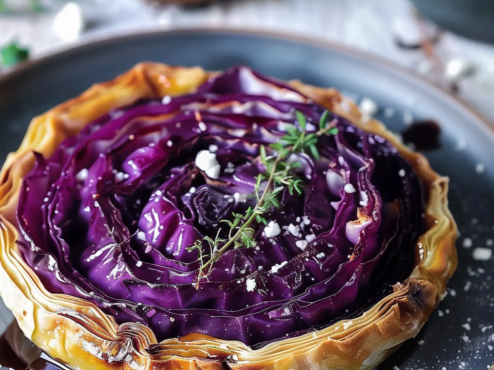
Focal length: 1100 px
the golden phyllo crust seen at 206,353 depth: 0.389 m
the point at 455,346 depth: 0.417 m
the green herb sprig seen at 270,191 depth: 0.420 m
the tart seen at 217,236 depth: 0.407 m
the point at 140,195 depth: 0.436 m
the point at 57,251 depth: 0.416 m
